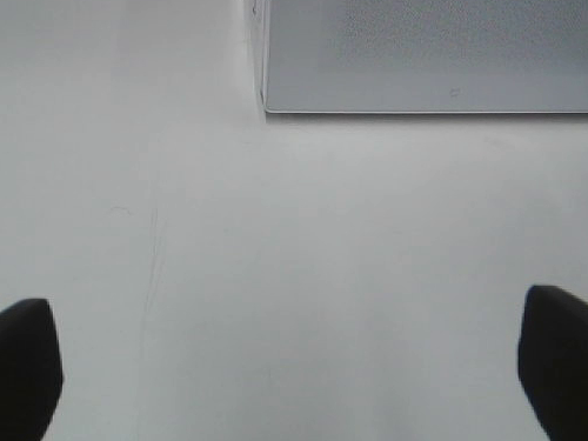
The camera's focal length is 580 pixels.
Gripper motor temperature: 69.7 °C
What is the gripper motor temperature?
The gripper motor temperature is 69.7 °C.
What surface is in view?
A plain whitish tabletop
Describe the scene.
A mostly bare, pale surface with a few faint scuff marks fills the view. A flat grey panel or box-like object with a straight edge sits at the top right. Dark, rounded gripper tips show at the lower left and right edges.
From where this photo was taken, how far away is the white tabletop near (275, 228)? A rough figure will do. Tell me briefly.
Maybe 467 mm.
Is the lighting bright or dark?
Bright
